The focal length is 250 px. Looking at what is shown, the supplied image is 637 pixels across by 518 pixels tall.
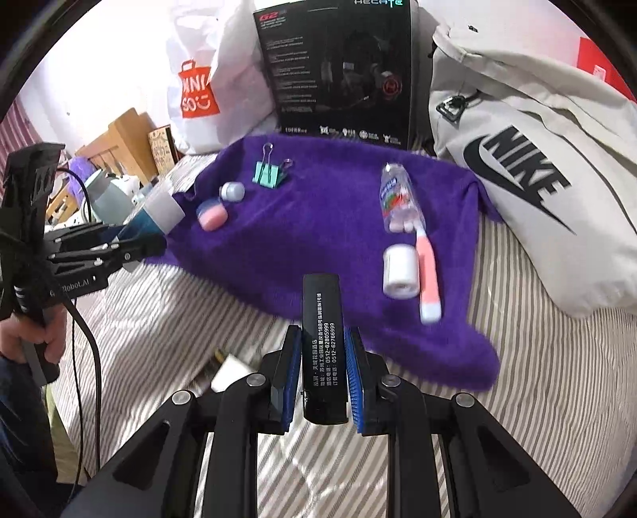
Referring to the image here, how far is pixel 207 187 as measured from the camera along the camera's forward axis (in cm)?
27.9

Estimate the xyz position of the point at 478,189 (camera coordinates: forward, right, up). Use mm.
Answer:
(204, 158, 83)

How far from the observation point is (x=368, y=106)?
26.5cm

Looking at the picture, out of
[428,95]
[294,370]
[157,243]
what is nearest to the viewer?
[294,370]

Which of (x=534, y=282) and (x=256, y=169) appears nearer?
(x=534, y=282)

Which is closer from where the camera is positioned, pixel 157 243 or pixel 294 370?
pixel 294 370

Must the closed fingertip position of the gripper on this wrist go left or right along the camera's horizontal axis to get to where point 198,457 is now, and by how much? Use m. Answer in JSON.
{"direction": "left", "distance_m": 0.039}

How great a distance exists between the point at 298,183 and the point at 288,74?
0.567 feet

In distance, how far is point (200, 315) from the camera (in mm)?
208

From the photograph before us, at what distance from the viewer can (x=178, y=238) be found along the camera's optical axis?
0.828ft

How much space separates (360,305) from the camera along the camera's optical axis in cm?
18.8

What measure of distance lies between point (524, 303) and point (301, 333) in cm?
20.1

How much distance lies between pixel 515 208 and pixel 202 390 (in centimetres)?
31.8

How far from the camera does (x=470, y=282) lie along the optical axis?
0.152m

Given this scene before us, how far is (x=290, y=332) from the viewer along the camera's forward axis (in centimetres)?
11.2

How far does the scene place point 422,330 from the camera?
0.545 feet

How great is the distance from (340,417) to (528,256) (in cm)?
22.9

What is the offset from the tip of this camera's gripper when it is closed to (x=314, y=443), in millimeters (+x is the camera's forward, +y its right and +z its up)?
(11, -7, -83)

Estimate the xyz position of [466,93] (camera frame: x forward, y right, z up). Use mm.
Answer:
(184, 159, 199)

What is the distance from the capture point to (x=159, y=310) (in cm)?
21.8

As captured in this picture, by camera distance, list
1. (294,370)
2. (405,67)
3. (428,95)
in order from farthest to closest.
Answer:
(428,95) → (405,67) → (294,370)

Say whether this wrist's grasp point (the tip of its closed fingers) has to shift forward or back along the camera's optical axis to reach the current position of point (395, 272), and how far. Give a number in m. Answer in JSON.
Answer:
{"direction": "forward", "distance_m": 0.043}

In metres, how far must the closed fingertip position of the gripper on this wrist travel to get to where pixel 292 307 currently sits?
0.043

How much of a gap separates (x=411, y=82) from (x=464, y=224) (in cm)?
18.4

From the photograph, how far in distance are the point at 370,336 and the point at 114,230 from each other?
23.6 centimetres

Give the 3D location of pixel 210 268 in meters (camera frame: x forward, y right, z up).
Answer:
(0.192, -0.096, 0.002)

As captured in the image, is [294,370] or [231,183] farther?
[231,183]
